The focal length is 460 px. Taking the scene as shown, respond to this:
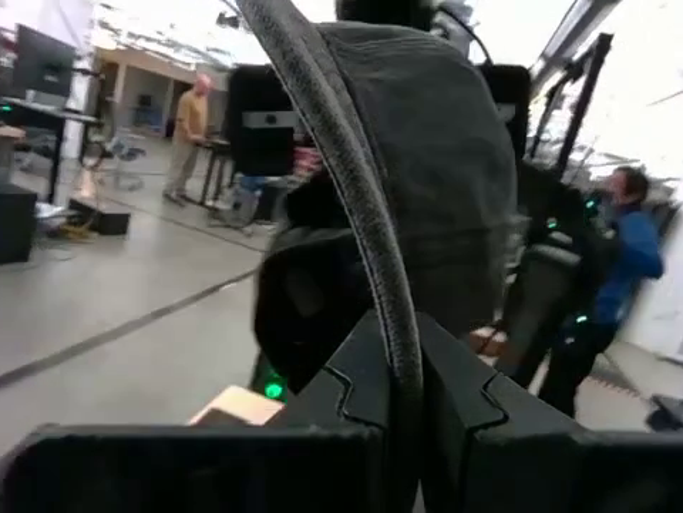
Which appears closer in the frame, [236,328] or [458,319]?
[458,319]

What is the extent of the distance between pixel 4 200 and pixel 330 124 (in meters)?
3.57

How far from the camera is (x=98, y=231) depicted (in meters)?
4.13

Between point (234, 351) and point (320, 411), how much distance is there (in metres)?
2.88

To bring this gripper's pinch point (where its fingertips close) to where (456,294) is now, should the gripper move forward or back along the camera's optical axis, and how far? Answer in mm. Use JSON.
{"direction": "forward", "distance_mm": 24}

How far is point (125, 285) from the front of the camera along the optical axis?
329.4 cm

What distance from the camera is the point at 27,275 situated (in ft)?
9.95

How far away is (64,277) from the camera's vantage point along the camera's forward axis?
10.368 feet

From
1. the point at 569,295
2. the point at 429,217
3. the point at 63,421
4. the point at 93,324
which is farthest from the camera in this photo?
the point at 93,324

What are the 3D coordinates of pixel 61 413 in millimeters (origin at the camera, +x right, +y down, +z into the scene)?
(-1147, 646, 1914)

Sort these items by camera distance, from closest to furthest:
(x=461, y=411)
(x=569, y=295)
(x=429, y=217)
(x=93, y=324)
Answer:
(x=461, y=411) < (x=429, y=217) < (x=569, y=295) < (x=93, y=324)

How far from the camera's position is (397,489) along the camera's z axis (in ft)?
0.25

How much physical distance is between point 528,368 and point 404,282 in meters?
0.53

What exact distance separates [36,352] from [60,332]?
24.5 cm

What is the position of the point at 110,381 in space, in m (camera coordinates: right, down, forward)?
(-1.093, 0.590, 2.208)

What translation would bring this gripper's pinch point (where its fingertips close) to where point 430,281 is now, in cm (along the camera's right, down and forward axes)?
(1.1, -1.3, 2.0)

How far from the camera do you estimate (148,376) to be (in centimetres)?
232.7

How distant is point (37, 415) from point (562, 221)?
2.12 meters

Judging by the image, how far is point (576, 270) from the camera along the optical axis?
49.3cm

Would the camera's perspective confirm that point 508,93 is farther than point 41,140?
No

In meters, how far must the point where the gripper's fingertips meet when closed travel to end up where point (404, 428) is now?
0.03

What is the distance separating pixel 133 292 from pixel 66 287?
399 millimetres

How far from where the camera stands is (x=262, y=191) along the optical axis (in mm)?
5747

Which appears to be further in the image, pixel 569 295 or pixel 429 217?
pixel 569 295

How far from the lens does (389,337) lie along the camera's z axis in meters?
0.08

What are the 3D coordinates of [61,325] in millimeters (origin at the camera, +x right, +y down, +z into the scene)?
(-1536, 380, 2572)

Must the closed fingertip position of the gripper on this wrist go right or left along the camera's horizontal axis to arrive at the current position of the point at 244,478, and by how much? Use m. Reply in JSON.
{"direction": "left", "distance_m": 0.022}
